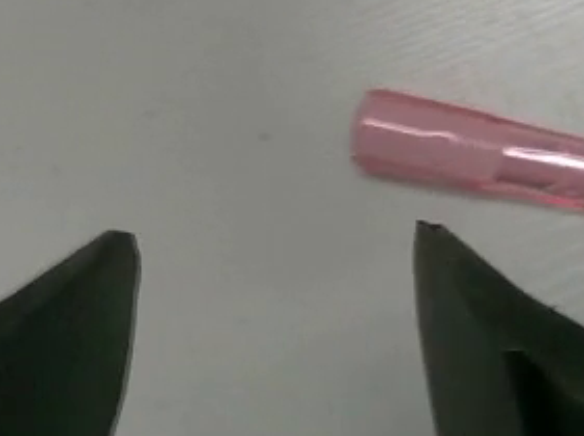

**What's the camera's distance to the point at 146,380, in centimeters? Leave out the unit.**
9.3

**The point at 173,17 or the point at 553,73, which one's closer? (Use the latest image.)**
point at 553,73

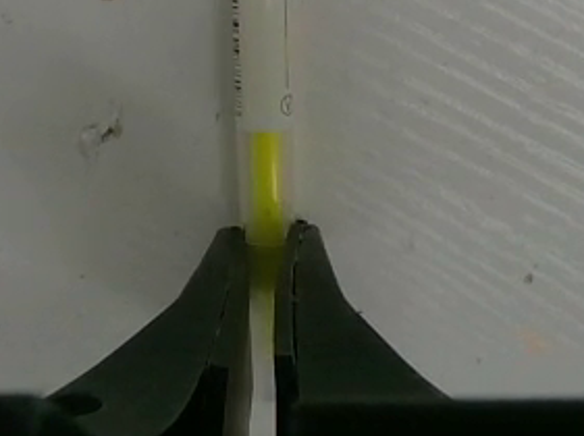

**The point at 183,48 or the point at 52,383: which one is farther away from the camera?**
point at 52,383

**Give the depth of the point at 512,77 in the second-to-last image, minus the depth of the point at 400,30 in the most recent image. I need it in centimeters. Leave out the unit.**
12.1

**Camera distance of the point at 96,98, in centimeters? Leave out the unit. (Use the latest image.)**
15.2

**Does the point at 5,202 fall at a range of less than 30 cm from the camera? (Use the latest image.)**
yes

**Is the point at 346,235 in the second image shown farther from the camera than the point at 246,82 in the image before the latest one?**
no

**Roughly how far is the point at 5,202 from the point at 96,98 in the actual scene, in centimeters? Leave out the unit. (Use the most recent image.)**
2.9

